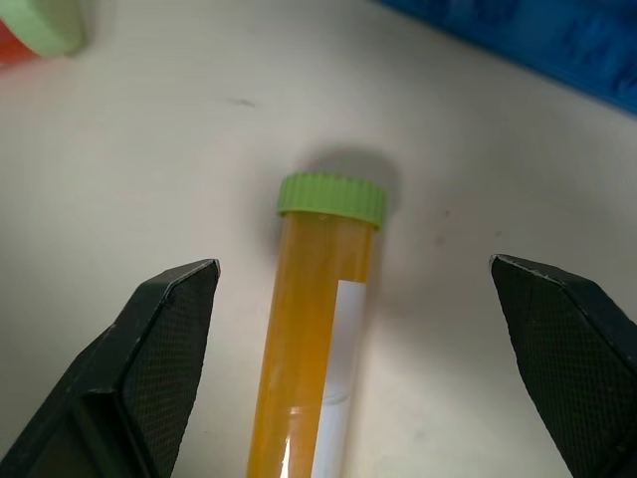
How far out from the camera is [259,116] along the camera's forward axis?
15.4 centimetres

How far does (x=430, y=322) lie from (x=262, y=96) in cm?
10.6

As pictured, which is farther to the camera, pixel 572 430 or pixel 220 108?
pixel 220 108

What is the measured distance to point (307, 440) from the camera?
11.8 cm

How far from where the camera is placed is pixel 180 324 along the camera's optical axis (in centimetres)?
7.5

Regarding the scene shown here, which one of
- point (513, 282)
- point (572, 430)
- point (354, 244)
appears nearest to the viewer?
point (572, 430)

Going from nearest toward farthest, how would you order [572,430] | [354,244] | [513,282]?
1. [572,430]
2. [513,282]
3. [354,244]

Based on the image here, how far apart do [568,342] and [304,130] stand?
11.3cm

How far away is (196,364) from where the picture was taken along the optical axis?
0.275ft

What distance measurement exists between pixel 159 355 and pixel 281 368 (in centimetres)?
6.0

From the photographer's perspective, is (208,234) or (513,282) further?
(208,234)

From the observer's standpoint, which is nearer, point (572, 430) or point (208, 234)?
point (572, 430)

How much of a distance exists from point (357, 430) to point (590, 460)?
84 mm

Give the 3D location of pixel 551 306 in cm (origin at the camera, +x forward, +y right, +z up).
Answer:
(7.5, 4.6, -1.3)

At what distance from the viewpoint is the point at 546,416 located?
0.252 ft

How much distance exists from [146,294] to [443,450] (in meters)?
0.113

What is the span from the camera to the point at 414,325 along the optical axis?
0.137 m

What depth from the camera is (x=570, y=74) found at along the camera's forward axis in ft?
0.482

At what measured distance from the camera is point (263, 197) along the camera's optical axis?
148 millimetres

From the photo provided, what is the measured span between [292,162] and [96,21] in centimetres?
10.4

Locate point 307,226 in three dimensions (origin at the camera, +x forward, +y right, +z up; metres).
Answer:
(0.122, -0.002, 0.004)

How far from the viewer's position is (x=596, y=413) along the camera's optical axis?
2.48 inches

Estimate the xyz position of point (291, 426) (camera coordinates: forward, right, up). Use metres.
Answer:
(0.118, -0.007, -0.057)
